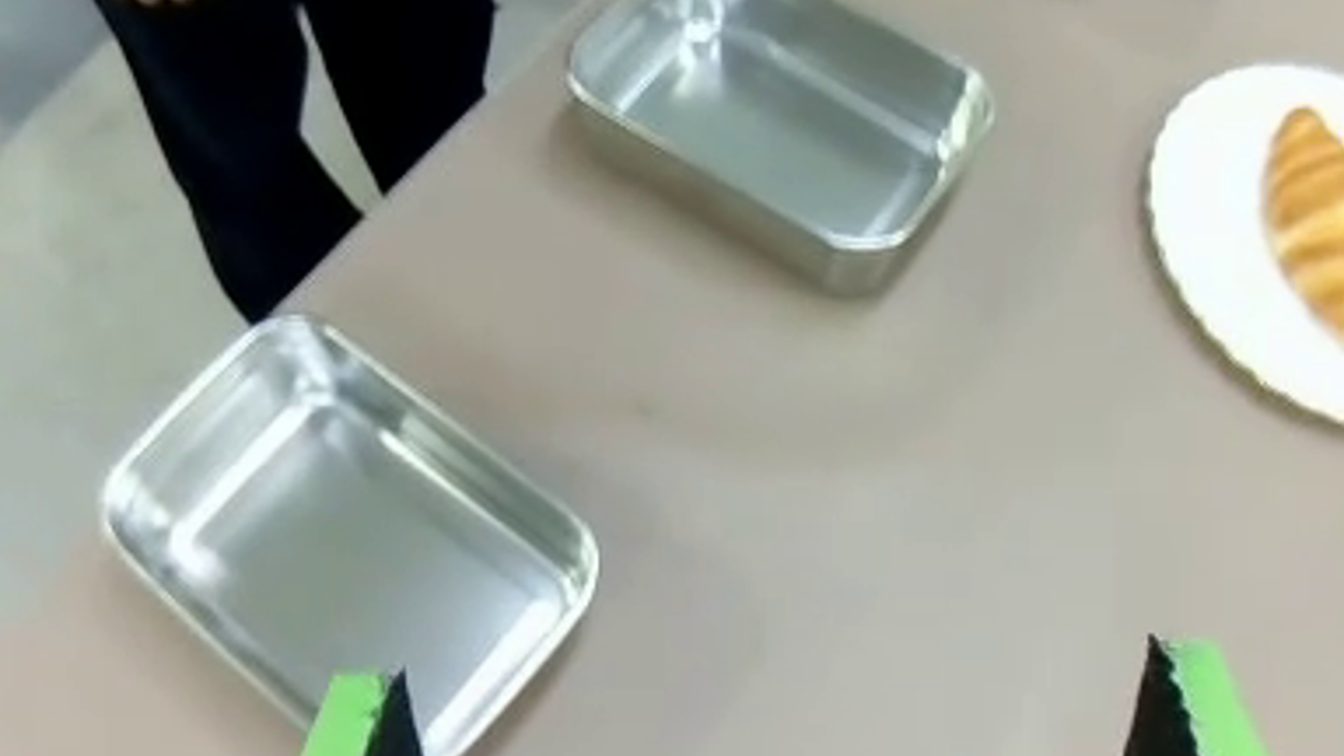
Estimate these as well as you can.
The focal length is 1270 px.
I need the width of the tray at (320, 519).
The physical width of the tray at (320, 519) comes out to 18.0 cm.

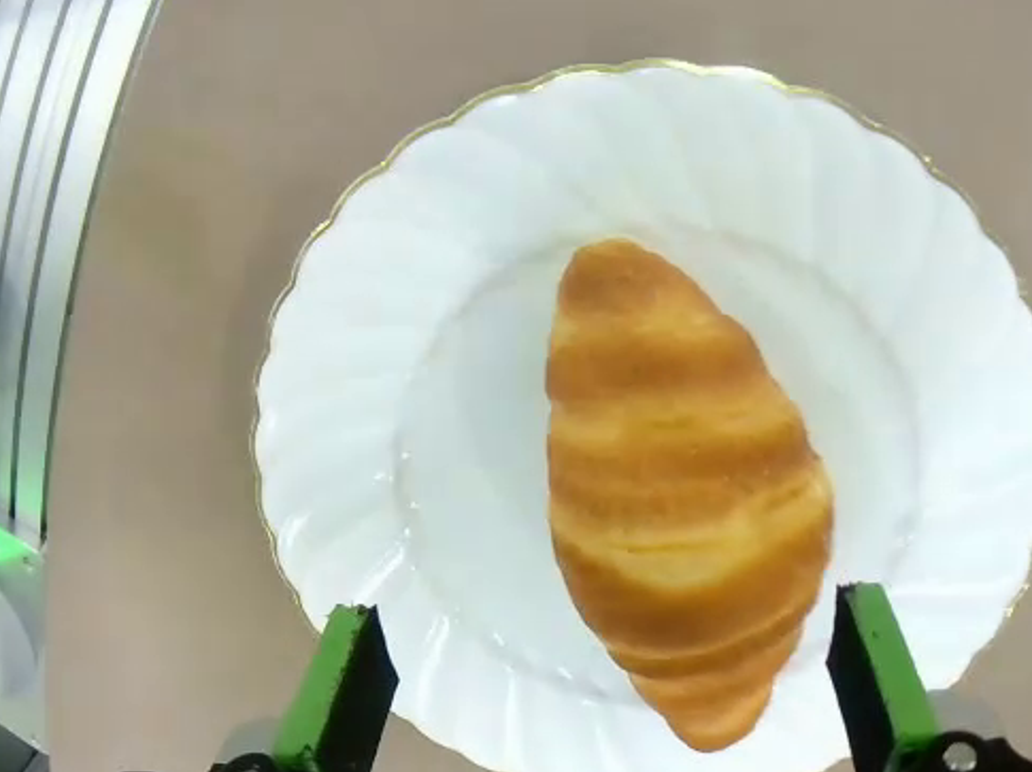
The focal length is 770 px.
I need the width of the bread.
The physical width of the bread comes out to 6.8 cm.

